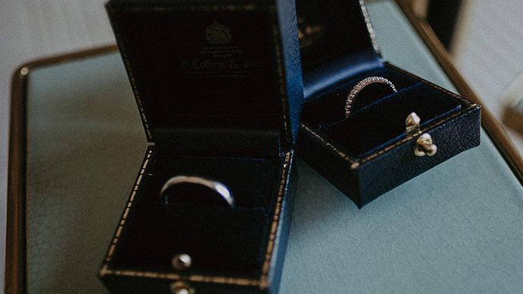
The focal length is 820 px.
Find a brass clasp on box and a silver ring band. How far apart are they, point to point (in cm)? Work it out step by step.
Brass clasp on box: at (422, 140), depth ≈ 24.7 cm
Silver ring band: at (198, 181), depth ≈ 23.9 cm
Offset in the image plane ≈ 6.8 cm
Depth offset = 24.7 - 23.9 = 0.8 cm
Straight-line distance = √(offset in the image plane² + depth offset²) = √(6.8² + 0.8²) = 6.8 cm
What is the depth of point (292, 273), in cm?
25.0
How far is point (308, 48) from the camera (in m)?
0.293
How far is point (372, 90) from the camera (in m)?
0.275
